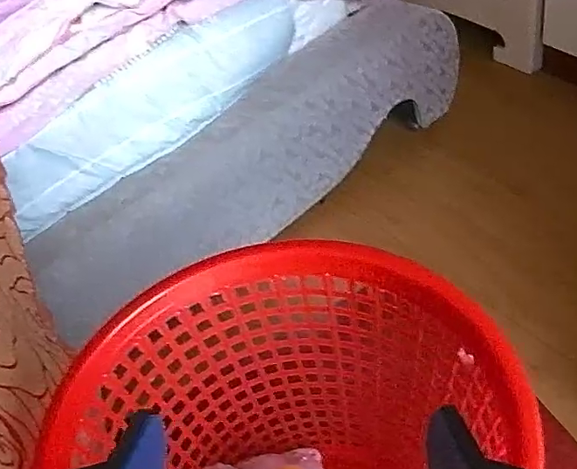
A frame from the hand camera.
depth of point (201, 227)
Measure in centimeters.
92.9 cm from the camera.
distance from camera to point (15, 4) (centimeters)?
75.3 cm or so.
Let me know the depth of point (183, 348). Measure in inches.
Approximately 10.8 in.
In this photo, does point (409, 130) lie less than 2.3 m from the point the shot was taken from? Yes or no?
yes
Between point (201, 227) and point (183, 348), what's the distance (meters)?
My estimate is 0.667 m.
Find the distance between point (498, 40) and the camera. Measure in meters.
Estimated at 1.529 m.
